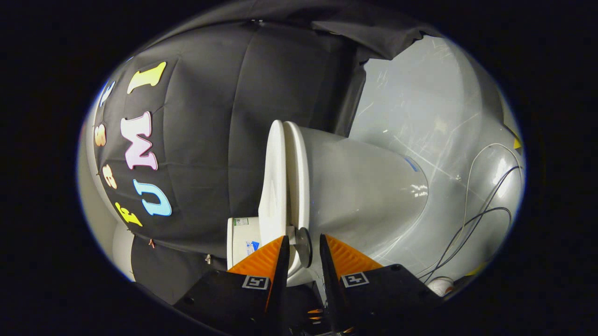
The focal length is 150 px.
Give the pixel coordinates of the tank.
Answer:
(243, 240)

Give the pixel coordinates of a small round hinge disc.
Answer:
(303, 243)

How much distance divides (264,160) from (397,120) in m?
0.623

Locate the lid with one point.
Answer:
(273, 187)

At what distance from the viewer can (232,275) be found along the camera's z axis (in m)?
0.063

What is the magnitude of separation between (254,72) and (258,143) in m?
0.382

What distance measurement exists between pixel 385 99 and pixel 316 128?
367 millimetres

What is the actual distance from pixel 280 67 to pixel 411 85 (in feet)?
1.779

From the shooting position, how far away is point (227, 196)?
2.599 ft

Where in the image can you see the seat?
(299, 177)

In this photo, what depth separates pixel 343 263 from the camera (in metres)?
0.083

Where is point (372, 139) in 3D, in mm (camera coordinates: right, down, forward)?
(306, -138, 581)

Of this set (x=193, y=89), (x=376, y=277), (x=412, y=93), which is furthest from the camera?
(x=193, y=89)

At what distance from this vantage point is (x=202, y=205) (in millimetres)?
774

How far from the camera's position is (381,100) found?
1.721 ft

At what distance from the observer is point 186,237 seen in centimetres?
86.7

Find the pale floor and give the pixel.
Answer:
[411,103]

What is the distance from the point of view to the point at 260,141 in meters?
0.693

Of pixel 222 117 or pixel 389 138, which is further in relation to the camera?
pixel 222 117

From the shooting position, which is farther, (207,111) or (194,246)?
(194,246)

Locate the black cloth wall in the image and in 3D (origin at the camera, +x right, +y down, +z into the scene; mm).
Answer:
[224,139], at (-344, -151, 640)

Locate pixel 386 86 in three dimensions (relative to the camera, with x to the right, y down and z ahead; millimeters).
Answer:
(367, -409, 488)

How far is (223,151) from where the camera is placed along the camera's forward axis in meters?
0.666
